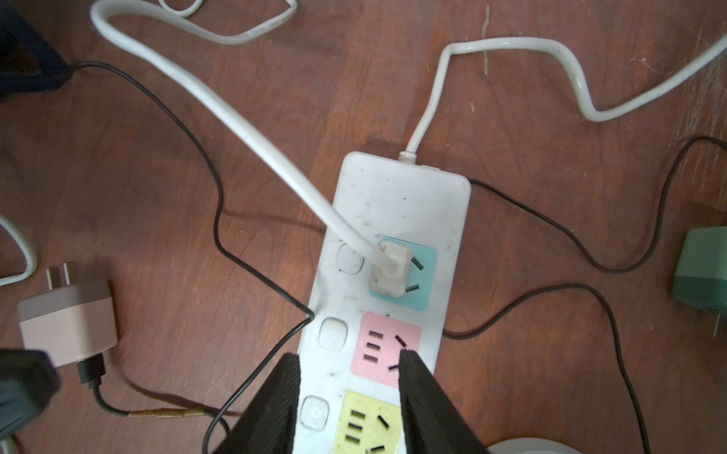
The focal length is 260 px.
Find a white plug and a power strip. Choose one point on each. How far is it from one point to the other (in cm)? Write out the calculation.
White plug: at (387, 281), depth ~ 13.8 cm
Power strip: at (402, 202), depth ~ 14.9 cm
Difference in the image plane ~ 4.2 cm
Depth difference = 14.9 - 13.8 = 1.1 cm
Distance = sqrt(difference in the image plane**2 + depth difference**2) = sqrt(4.2**2 + 1.1**2) = 4.3 cm
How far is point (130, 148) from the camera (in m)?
0.195
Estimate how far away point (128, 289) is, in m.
0.186
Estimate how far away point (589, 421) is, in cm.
16.3
